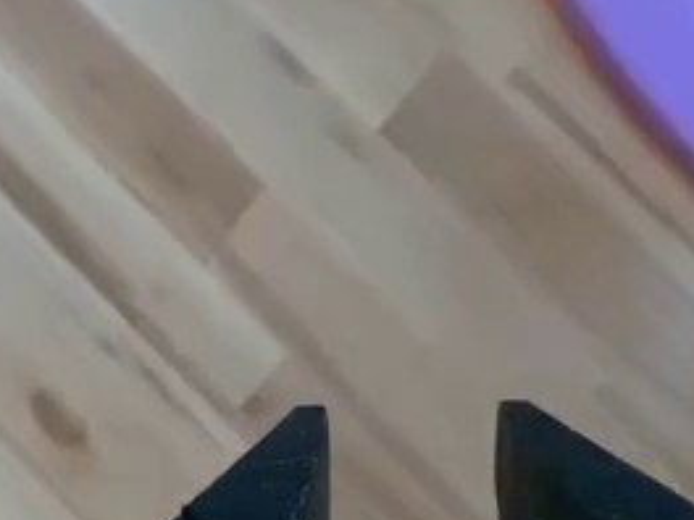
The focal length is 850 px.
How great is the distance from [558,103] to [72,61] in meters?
0.19

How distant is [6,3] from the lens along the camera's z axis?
0.35m

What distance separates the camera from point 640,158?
281 mm

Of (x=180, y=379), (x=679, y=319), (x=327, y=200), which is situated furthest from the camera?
(x=180, y=379)

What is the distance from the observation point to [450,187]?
30.3 cm

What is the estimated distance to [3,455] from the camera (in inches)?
15.52

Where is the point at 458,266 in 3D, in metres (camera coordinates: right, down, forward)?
(0.040, 0.003, 0.307)

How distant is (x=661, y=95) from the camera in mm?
274

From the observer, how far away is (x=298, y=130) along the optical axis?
0.32 m

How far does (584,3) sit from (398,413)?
0.522 ft

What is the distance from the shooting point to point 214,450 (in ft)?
1.17

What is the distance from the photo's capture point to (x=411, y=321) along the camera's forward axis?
316 mm

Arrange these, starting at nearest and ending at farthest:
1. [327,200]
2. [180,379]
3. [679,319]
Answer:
[679,319]
[327,200]
[180,379]

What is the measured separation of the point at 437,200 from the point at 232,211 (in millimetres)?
81

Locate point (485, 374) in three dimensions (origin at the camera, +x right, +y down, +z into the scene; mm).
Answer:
(50, 42, 311)

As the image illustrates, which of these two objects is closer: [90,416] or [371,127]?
[371,127]

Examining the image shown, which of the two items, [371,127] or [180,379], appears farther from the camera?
[180,379]

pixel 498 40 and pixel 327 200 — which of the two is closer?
pixel 498 40

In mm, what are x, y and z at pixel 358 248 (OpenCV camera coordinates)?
(4, -4, 318)

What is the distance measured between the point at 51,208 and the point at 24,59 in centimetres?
6.2

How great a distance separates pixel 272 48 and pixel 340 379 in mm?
127

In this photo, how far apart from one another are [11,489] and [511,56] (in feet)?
0.98

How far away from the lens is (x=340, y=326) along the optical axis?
32.6 centimetres
